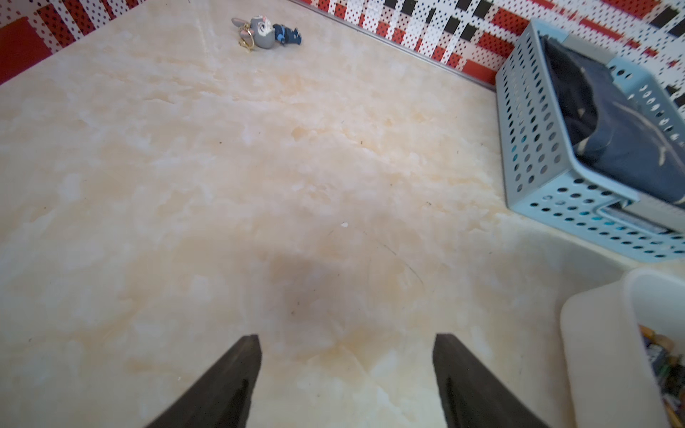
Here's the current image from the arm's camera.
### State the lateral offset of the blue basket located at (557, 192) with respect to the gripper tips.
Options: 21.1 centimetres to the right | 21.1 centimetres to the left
21.1 centimetres to the right

